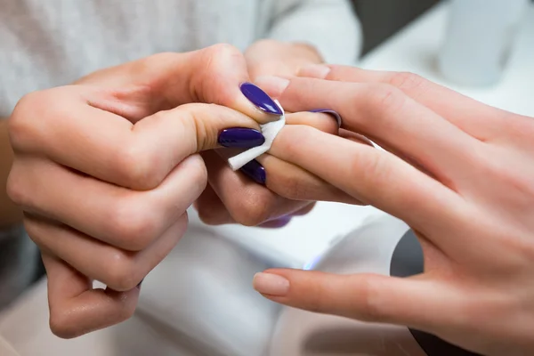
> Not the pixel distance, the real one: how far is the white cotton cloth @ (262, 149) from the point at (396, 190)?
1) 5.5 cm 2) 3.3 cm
1
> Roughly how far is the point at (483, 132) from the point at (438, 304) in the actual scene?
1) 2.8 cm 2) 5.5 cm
2
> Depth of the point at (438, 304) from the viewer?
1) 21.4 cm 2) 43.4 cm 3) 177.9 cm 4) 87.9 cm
1
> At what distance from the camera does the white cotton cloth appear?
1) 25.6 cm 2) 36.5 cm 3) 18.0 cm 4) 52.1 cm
1
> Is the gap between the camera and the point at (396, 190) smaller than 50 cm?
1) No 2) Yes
2
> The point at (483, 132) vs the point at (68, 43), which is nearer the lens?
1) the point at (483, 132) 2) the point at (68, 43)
1
